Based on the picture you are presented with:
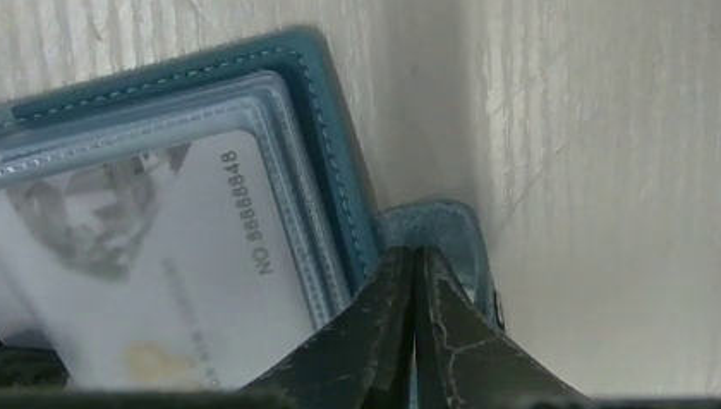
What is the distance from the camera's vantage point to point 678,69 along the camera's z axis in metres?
0.139

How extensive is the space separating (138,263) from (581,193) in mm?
86

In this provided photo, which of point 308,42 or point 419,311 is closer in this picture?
point 419,311

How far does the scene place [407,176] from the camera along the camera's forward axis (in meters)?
0.148

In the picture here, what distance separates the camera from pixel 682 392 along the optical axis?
16.6 centimetres

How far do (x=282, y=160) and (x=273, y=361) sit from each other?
40 millimetres

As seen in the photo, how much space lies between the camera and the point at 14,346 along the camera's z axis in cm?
14.1

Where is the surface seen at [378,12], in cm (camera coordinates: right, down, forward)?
(0.4, -3.5, 13.6)

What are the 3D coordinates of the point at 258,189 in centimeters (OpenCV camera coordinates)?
(-1.8, -0.3, 13.4)

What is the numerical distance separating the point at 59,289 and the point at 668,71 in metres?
0.120

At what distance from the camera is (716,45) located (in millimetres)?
137

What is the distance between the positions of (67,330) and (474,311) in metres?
0.077

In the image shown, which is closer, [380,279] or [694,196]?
[380,279]

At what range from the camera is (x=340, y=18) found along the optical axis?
0.137 metres

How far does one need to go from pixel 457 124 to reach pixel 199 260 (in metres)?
0.055

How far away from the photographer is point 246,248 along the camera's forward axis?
5.40 inches

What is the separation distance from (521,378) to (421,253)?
0.194ft

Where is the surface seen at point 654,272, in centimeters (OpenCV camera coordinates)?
(6.3, 1.5, 15.5)

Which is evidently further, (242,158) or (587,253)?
(587,253)

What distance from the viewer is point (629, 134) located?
0.473 feet

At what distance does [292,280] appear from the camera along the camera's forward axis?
141 mm
